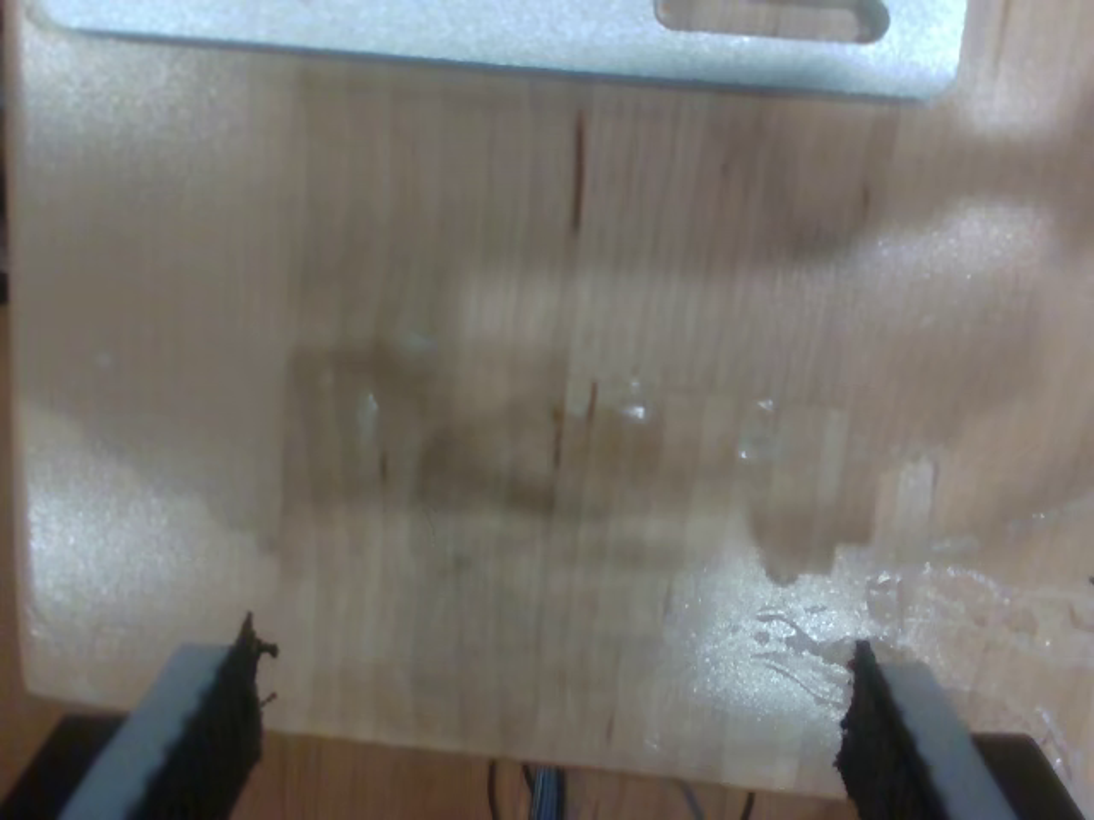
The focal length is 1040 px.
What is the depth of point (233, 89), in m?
0.158
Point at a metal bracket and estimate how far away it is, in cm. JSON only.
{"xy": [605, 38], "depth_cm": 15.1}
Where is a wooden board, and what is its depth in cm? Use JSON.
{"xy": [568, 405], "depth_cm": 16.7}
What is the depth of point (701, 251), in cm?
16.0
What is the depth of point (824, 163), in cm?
15.5
